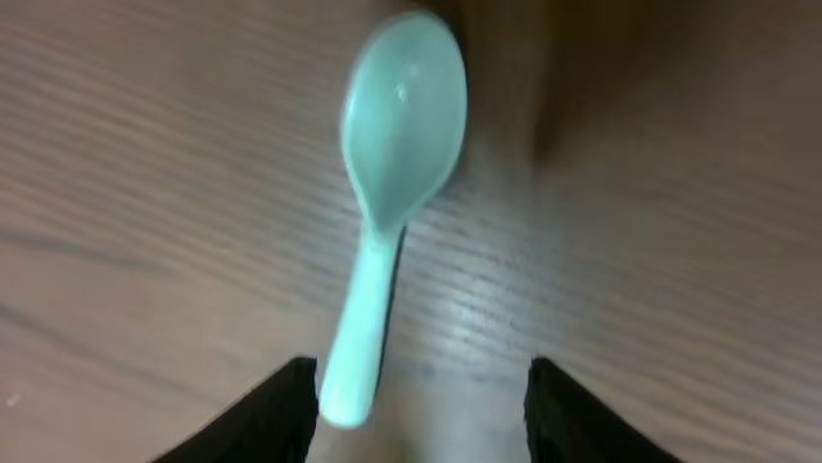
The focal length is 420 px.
Q1. How far is the teal spoon beyond where the jaws currently end, along the gripper axis?
A1. Roughly 0.040 m.

Q2. For alignment with the teal spoon, what lateral step should the arm take?
A2. 0.001 m left.

